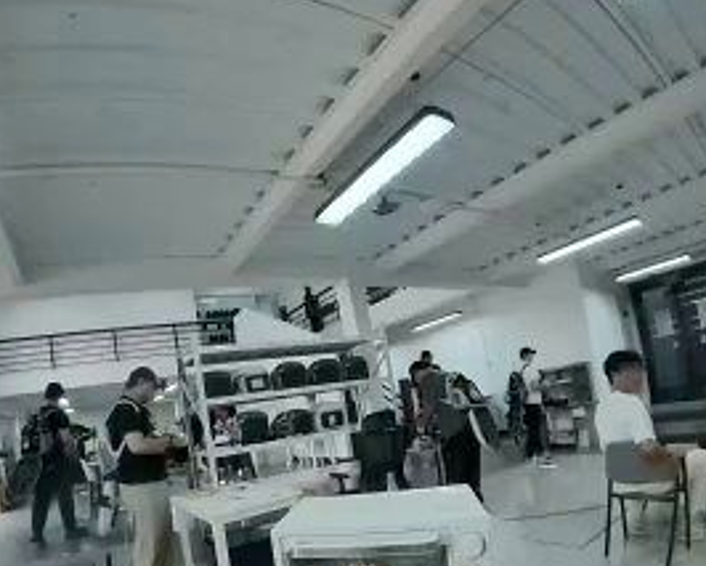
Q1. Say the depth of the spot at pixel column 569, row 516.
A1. 120.4 inches

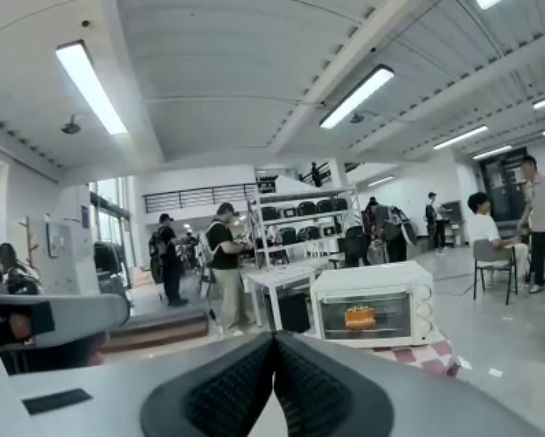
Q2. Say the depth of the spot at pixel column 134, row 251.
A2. 207.4 inches

